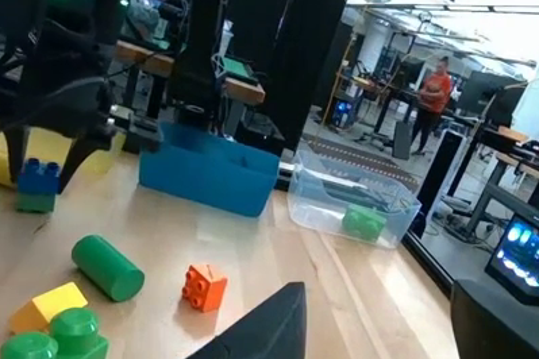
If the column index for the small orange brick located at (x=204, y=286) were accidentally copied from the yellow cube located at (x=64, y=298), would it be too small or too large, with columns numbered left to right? too small
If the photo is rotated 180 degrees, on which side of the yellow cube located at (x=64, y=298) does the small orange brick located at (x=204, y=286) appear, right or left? left
